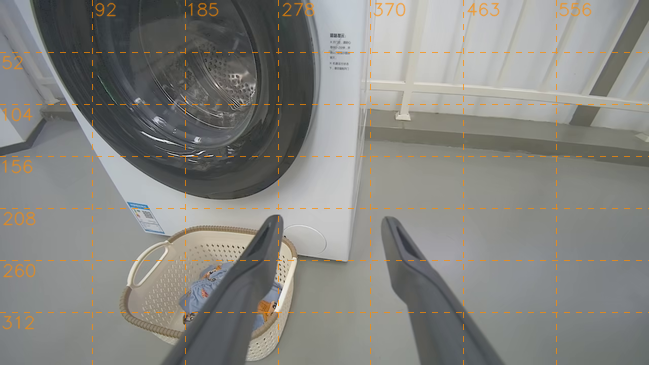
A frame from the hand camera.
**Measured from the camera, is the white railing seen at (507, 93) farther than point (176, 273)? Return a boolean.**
True

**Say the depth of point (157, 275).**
476 mm.

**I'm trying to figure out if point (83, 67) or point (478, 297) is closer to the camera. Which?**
Point (83, 67).

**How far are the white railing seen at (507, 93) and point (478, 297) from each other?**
896 mm.

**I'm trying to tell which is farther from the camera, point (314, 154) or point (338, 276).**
Point (338, 276).

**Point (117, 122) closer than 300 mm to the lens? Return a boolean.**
False

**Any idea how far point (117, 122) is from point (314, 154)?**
361 mm.

